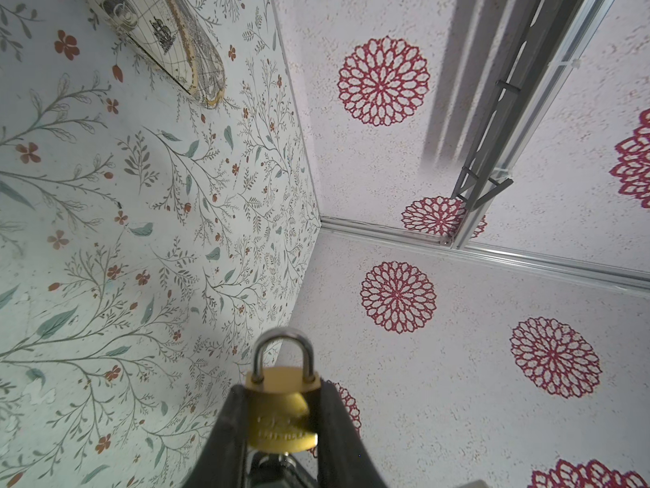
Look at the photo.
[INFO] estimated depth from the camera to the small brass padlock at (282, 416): 0.08 m
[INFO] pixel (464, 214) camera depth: 0.78 m
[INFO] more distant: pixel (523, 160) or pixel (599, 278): pixel (599, 278)
